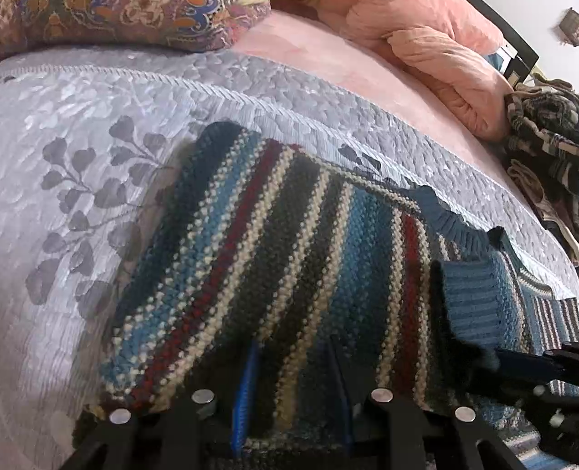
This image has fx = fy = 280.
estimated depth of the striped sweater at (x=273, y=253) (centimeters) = 13.4
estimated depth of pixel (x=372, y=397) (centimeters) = 7.1
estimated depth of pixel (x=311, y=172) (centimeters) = 17.5
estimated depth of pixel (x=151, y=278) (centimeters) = 10.4
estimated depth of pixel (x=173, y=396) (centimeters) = 8.1
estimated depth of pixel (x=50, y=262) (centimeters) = 11.0
